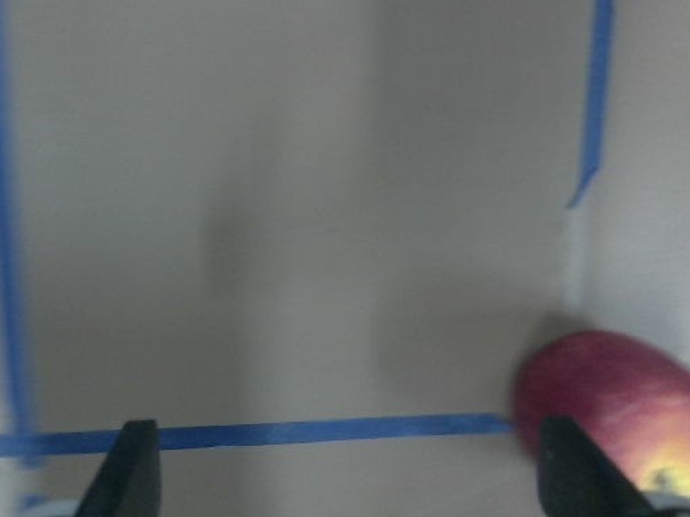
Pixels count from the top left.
For the fingertips to be even with the red apple at (643, 407), the arm must advance 61 mm.
The lateral shift required before the jaws line up with the red apple at (643, 407) is 112 mm to the right.
